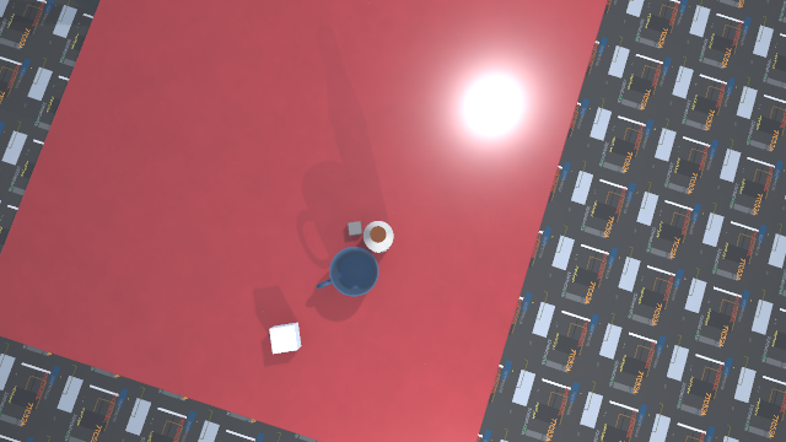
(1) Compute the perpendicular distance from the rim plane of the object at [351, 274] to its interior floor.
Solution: Roughly 4 inches.
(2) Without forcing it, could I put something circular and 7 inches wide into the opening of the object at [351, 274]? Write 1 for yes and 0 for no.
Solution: 0
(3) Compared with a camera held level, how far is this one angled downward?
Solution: Roughly 85 deg.
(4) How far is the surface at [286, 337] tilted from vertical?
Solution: Roughly 90 deg.
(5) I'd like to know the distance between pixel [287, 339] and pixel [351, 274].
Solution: Roughly 7 inches.
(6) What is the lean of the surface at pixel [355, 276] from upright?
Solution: Roughly 90 deg.
